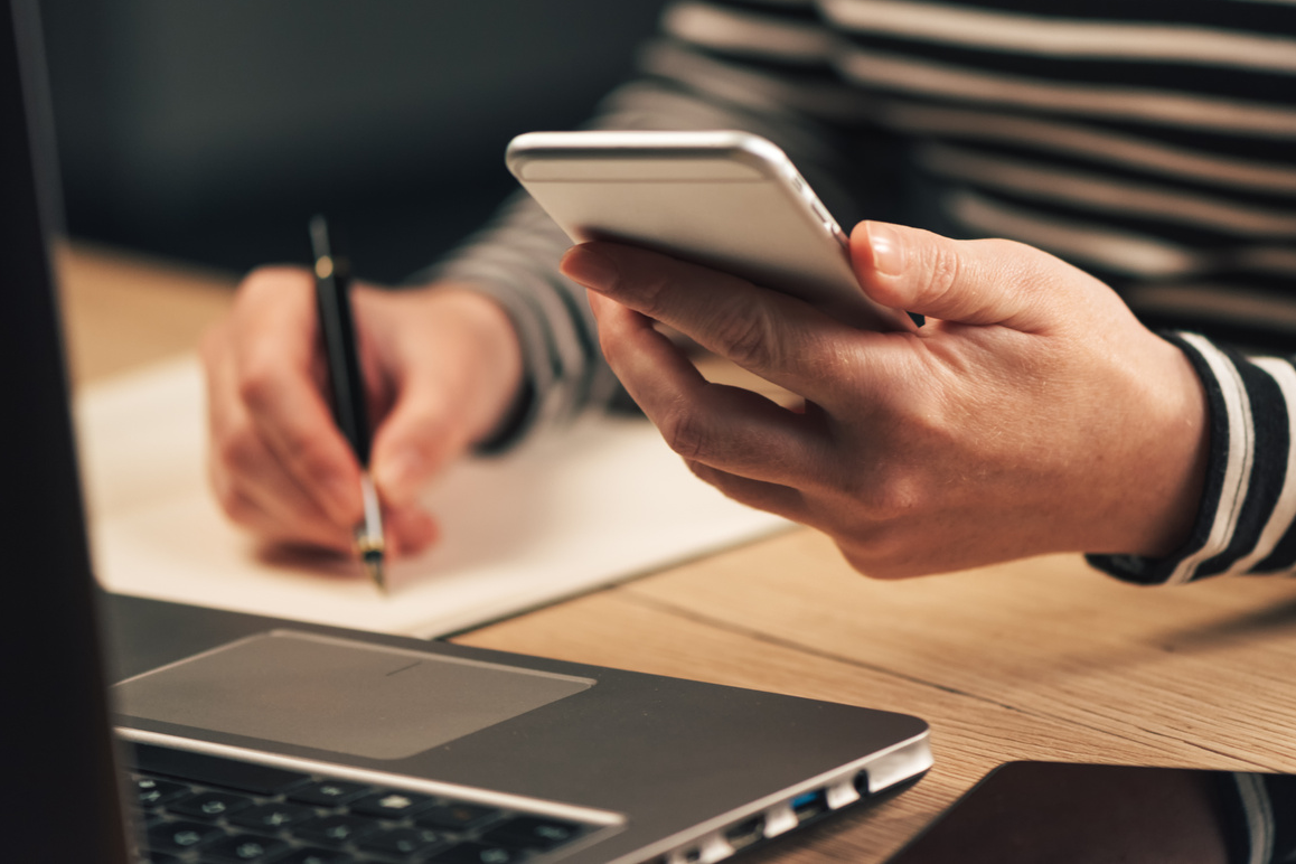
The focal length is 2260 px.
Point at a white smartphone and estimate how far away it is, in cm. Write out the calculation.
Pixel: (701, 208)
Edges: (514, 140), (910, 320)
Span in the image = sqrt((910 - 514)^2 + (320 - 140)^2) = 435 px
Physical span ≈ 9.9 cm
Depth = focal length * physical span / span in the image = 2260 * 9.9 / 435 = 51.4 cm
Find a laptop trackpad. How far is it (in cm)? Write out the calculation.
Pixel: (337, 695)
Edges: (113, 691), (590, 686)
Span in the image = sqrt((590 - 113)^2 + (691 - 686)^2) = 477 px
Physical span ≈ 11.9 cm
Depth = focal length * physical span / span in the image = 2260 * 11.9 / 477 = 56.4 cm
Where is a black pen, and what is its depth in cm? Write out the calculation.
Pixel: (348, 387)
Edges: (317, 216), (383, 591)
Span in the image = sqrt((383 - 317)^2 + (591 - 216)^2) = 381 px
Physical span ≈ 12.2 cm
Depth = focal length * physical span / span in the image = 2260 * 12.2 / 381 = 72.4 cm
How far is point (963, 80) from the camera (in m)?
0.935
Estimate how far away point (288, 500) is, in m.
0.721
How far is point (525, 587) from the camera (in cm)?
68.4
